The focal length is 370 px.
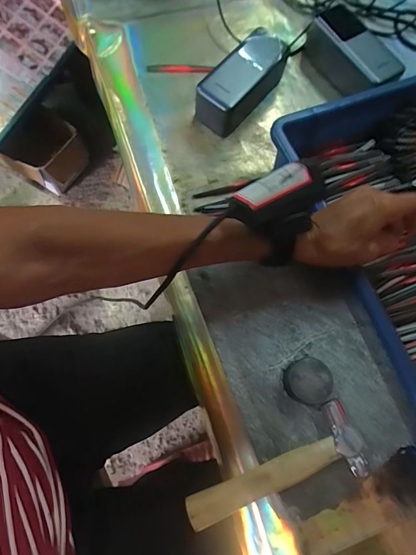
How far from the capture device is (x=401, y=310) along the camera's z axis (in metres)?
0.373

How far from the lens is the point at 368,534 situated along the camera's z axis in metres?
0.345

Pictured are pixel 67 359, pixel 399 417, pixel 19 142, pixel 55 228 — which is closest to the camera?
pixel 55 228

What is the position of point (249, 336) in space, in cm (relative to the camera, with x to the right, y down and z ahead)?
(3.9, 5.4, 33.8)

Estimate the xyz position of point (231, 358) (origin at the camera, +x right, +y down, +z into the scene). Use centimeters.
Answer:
(2.1, 7.4, 33.2)

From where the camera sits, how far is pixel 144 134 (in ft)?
1.499

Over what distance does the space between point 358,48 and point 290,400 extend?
42.6 cm

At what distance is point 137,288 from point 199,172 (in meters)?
0.553

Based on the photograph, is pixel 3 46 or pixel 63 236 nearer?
pixel 63 236

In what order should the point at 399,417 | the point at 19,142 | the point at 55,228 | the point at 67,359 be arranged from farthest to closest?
the point at 19,142, the point at 67,359, the point at 399,417, the point at 55,228

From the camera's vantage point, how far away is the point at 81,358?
43.8cm

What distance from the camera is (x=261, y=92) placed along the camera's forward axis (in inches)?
17.54

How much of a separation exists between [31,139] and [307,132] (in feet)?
2.278

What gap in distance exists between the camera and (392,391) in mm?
332

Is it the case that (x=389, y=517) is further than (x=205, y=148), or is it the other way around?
(x=205, y=148)

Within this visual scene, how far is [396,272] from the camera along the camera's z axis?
0.381 metres

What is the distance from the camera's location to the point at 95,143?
105.3 cm

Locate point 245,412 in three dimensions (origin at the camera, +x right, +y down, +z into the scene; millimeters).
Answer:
(33, 119, 321)

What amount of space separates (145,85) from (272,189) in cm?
30.4

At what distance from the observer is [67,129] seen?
858 millimetres

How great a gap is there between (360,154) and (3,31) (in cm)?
91.1

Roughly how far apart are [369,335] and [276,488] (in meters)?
0.157

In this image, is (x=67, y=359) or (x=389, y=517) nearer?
(x=389, y=517)
